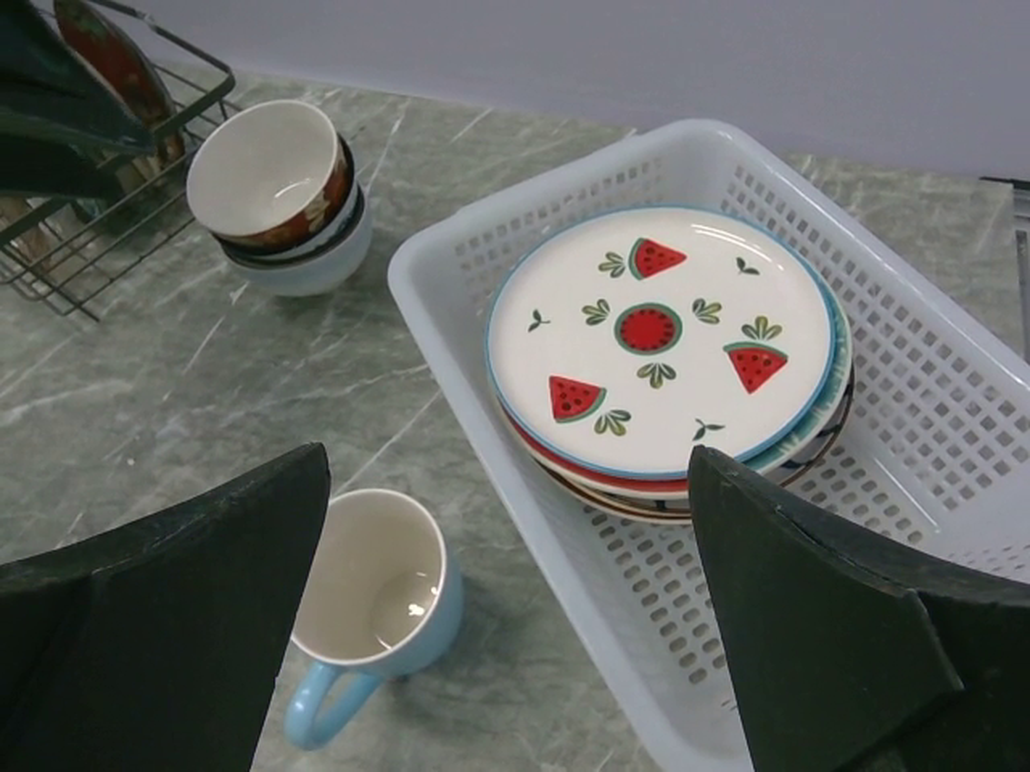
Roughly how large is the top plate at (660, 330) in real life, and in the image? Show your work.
Real span ≈ 20.3 cm
Opposite edges: (486, 342), (832, 342)
Span in the image = 832 - 486 = 346 px
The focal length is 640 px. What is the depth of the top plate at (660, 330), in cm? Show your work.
Depth = focal length * real span / span in the image = 640 * 20.3 / 346 = 37.5 cm
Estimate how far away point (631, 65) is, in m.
0.563
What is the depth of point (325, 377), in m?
0.483
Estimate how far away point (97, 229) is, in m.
0.576
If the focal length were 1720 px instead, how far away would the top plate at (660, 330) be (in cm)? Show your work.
Depth = focal length * real span / span in the image = 1720 * 20.3 / 346 = 100.9 cm
